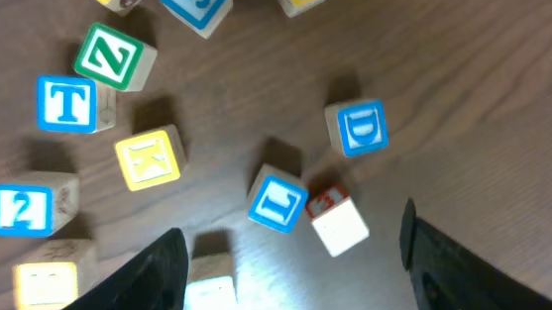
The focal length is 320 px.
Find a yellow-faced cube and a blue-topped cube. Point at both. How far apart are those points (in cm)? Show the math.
Yellow-faced cube: pixel (150, 153), depth ≈ 18.9 cm
Blue-topped cube: pixel (357, 123), depth ≈ 20.4 cm
Gap in the image plane ≈ 12.6 cm
Depth gap = 20.4 − 18.9 = 1.5 cm
Total distance = √(gap in the image plane² + depth gap²) = √(12.6² + 1.5²) = 12.7 cm
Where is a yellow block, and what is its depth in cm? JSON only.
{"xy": [45, 280], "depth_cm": 18.9}
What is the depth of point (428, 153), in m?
0.253
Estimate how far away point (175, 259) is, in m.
0.088
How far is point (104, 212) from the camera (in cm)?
21.9
